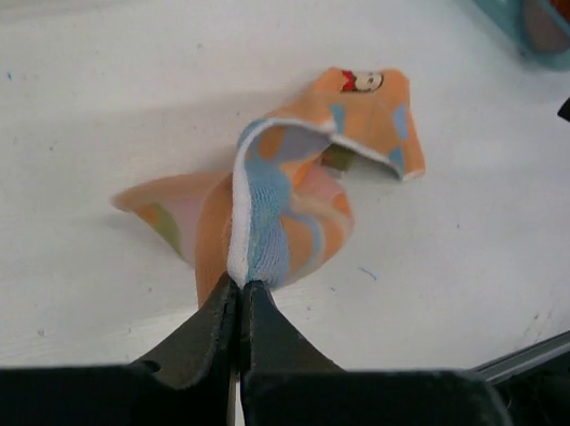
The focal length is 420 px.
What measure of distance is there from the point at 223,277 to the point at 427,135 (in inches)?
15.96

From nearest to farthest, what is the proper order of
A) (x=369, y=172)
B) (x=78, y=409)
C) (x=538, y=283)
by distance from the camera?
(x=78, y=409), (x=369, y=172), (x=538, y=283)

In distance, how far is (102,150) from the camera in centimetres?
34.0

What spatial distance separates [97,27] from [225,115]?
0.426ft

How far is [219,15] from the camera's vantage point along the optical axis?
1.278 feet

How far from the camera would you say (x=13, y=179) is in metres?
0.31

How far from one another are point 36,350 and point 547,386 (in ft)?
1.75

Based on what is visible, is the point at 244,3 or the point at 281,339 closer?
the point at 281,339

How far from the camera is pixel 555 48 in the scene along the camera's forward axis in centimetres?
50.7

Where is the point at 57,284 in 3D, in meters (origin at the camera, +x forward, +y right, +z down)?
(0.320, -0.178, 0.056)

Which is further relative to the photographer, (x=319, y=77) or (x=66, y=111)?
(x=319, y=77)

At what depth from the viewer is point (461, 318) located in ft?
1.59

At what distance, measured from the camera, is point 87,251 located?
1.085 ft

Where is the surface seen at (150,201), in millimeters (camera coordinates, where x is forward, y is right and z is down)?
(333, -108, -9)

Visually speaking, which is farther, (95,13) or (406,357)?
(406,357)

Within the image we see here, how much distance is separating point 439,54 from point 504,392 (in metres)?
0.40

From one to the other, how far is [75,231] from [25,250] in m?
0.04

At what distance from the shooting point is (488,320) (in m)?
0.50

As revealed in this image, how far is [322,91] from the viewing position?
1.253ft

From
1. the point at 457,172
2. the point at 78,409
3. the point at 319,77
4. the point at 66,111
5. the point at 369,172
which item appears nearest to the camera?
the point at 78,409

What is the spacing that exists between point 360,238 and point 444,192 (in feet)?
0.41

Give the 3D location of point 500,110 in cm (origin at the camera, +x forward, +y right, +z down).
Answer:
(53.4, 27.1, -13.0)

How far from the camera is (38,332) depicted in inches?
12.31
